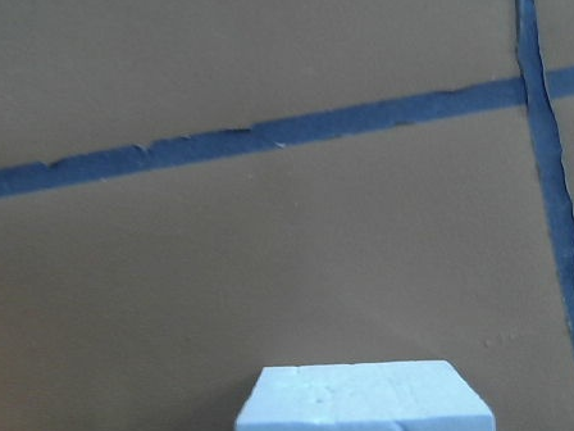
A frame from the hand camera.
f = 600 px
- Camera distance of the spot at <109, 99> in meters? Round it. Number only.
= 0.20
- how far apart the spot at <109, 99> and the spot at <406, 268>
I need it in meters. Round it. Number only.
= 0.11
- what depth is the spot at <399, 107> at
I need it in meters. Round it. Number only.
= 0.20
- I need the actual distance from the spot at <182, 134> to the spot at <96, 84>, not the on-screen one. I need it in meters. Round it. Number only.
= 0.03
